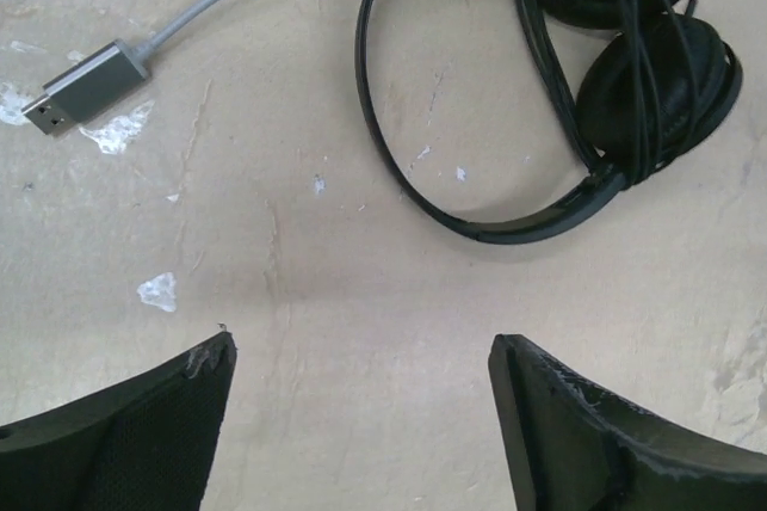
Q: Versus the black headphones, is the USB plug further right or further left in the image?
A: Left.
Q: Express, in the camera's frame, the shift needed to bring the black headphones located at (x=662, y=81) to the location of the ear cup located at (x=588, y=2): left/right, up/down, forward/back.
A: Left 2.3cm; up 4.5cm; forward 2.3cm.
